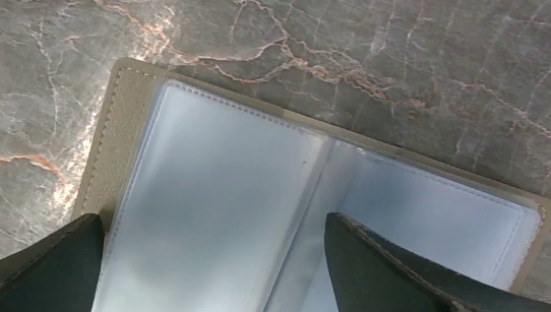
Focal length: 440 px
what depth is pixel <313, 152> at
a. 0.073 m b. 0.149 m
b
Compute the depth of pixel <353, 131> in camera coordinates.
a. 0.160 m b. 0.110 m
a
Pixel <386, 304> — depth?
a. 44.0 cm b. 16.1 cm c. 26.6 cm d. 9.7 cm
d
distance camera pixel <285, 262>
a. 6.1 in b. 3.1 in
a
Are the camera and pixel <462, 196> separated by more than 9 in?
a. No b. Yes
a
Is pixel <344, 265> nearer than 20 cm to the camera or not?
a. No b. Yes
b
